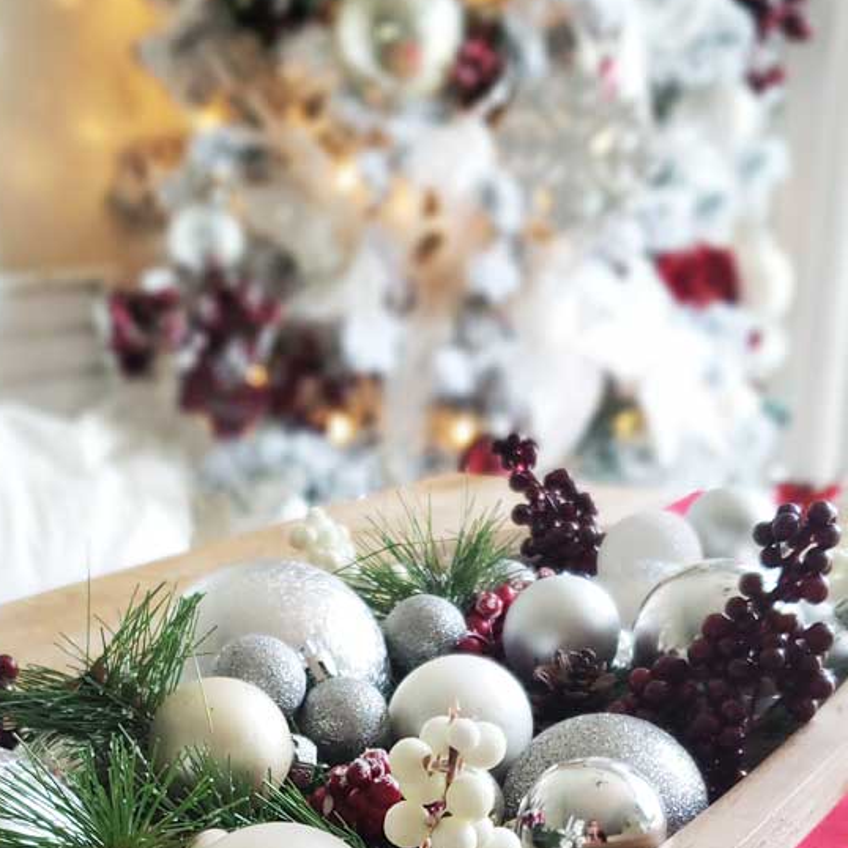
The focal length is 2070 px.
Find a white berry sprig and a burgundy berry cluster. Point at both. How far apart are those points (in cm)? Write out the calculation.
White berry sprig: pixel (456, 845), depth ≈ 69.6 cm
Burgundy berry cluster: pixel (550, 513), depth ≈ 102.7 cm
Offset in the image plane ≈ 14.8 cm
Depth offset = 102.7 − 69.6 = 33.1 cm
Total distance = √(offset in the image plane² + depth offset²) = √(14.8² + 33.1²) = 36.3 cm
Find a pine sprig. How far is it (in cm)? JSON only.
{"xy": [103, 823], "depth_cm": 71.5}
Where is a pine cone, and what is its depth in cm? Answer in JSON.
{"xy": [571, 686], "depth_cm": 90.9}
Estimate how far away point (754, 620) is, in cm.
85.8
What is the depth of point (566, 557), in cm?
103.3
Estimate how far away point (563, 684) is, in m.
0.908
